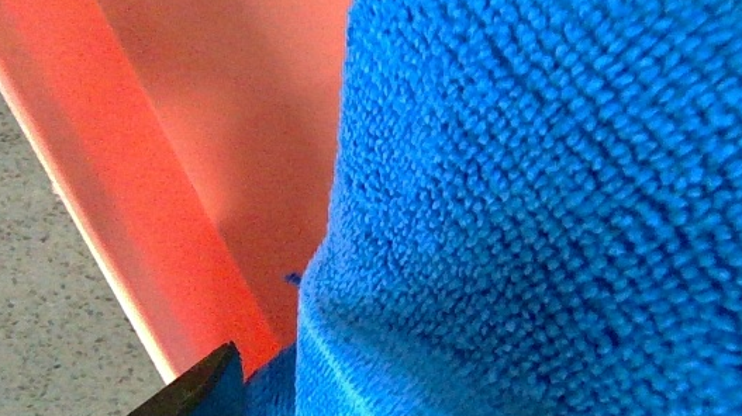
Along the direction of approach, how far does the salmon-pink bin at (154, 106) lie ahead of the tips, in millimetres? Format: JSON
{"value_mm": 166}
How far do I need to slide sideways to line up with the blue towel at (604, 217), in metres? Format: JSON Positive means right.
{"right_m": 0.014}
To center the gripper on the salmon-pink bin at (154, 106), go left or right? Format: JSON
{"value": "left"}
